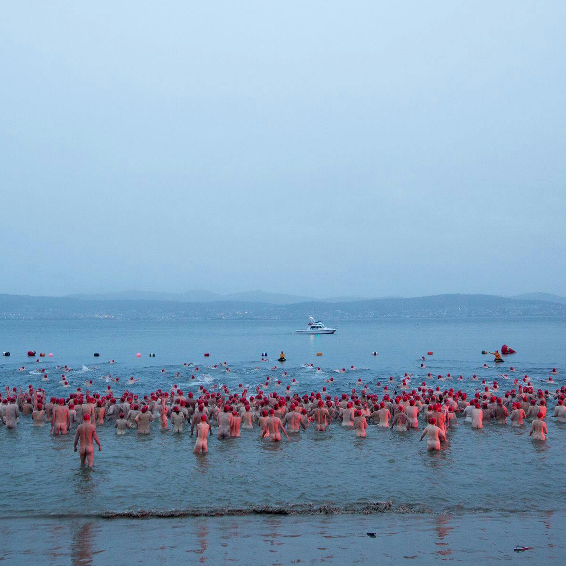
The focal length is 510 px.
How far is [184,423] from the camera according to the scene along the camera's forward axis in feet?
67.1

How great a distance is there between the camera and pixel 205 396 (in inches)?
988

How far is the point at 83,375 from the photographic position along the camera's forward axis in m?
44.3

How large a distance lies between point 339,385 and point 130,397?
60.2 ft

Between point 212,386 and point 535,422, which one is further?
point 212,386

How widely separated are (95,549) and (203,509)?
2.93 meters

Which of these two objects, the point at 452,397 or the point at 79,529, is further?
the point at 452,397

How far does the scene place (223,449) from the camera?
17.0 metres

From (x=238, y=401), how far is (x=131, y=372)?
28.4 metres

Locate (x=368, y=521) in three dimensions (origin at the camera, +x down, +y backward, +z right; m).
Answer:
(5.19, -11.10, 1.87)

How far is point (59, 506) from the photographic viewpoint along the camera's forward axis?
12.0m

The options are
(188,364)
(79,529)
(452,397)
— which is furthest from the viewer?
(188,364)

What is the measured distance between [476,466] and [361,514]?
5.41 metres

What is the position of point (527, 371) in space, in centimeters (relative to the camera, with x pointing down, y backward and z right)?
(827, -4740, 2266)

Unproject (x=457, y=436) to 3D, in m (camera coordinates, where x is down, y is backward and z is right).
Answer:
(5.68, -18.81, 6.41)

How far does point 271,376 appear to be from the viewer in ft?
144

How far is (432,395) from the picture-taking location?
922 inches

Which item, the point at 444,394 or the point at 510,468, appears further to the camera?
the point at 444,394

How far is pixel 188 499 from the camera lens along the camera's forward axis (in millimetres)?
12568

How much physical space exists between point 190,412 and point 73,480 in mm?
7803

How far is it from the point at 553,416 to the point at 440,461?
9.67 metres

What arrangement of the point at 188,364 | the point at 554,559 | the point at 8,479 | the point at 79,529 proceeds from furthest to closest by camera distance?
the point at 188,364 → the point at 8,479 → the point at 79,529 → the point at 554,559

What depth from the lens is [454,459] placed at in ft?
52.5
